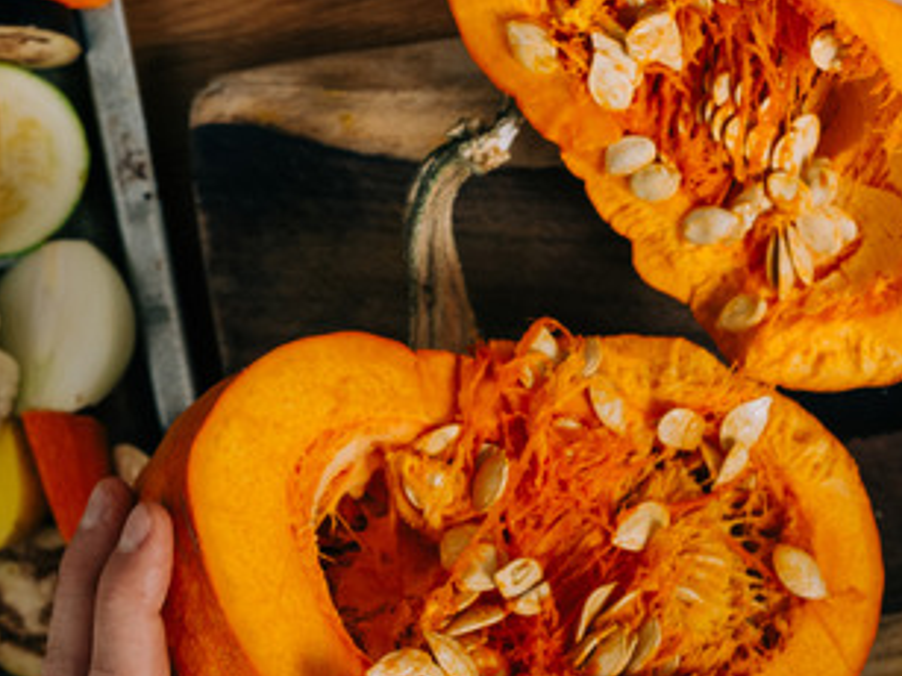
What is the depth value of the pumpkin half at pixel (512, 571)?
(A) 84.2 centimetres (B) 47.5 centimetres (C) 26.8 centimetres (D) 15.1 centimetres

(B) 47.5 centimetres

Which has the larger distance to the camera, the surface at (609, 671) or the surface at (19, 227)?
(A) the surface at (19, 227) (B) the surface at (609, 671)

(A) the surface at (19, 227)

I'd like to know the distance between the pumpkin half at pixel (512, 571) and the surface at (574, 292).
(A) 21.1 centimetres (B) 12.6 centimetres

(B) 12.6 centimetres

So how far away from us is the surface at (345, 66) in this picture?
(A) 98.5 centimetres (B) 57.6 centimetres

(B) 57.6 centimetres

